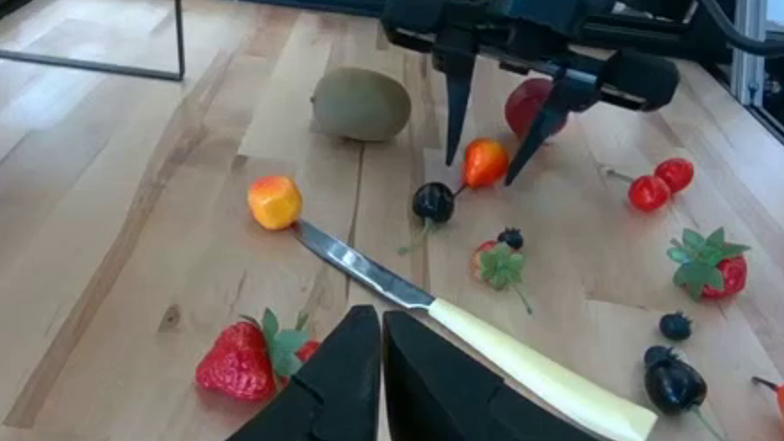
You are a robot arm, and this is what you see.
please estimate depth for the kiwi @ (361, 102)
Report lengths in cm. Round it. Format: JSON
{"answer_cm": 41}
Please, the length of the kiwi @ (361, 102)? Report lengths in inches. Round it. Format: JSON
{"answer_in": 3}
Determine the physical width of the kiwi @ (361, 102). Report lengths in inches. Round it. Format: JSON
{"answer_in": 2}
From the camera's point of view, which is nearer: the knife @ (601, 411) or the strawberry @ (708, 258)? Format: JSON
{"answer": "knife"}
